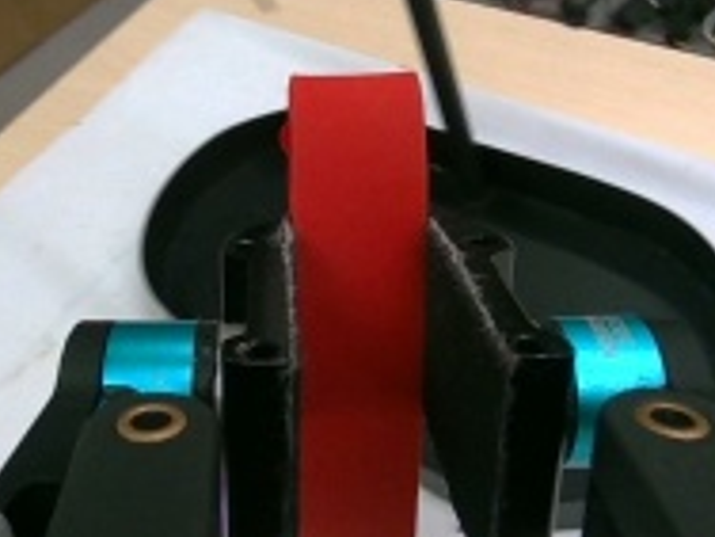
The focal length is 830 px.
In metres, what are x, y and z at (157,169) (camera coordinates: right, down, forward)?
(-0.126, -0.062, 0.510)

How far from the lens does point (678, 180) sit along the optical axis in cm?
40.6

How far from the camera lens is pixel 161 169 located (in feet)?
1.671

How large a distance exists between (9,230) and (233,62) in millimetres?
186

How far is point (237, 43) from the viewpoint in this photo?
56.8cm

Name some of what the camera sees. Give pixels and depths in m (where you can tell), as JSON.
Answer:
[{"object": "tray", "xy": [610, 241], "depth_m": 0.385}, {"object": "red strap", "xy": [355, 356]}]

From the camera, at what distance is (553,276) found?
1.258ft

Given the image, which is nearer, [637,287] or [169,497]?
[169,497]

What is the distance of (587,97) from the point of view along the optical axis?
471mm

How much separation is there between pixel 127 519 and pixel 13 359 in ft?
1.404

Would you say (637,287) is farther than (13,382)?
No

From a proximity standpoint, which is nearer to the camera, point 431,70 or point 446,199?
point 431,70

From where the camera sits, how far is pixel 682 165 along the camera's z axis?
1.346 feet

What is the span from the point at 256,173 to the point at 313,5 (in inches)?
6.78

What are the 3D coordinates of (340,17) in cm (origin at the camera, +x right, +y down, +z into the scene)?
(-1.3, -17.2, 56.6)

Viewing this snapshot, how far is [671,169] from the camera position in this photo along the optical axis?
0.411 m

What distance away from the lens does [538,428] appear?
7.7cm

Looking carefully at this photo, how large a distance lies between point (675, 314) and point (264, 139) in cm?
23.9
